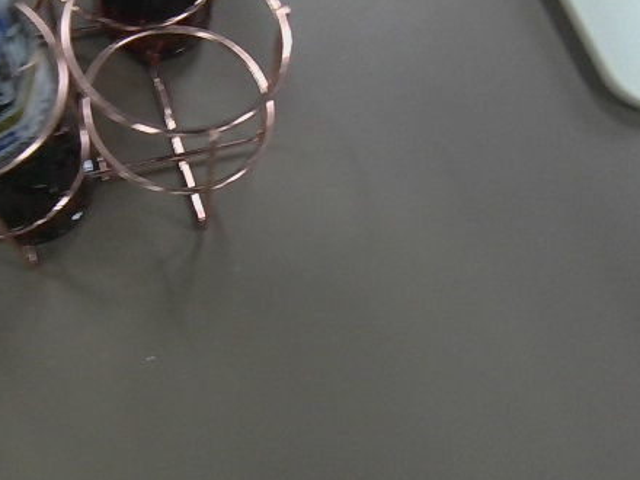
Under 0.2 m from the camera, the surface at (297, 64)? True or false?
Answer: False
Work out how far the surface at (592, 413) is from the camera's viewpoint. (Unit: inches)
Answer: Roughly 14.4 in.
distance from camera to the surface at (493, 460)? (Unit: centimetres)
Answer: It's roughly 34.8 cm from the lens.
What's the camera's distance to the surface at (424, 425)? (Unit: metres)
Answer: 0.346 m or so.
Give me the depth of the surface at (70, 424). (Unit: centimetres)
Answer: It's 31.2 cm away.
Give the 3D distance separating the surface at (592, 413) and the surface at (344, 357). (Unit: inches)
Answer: That's roughly 5.4 in.
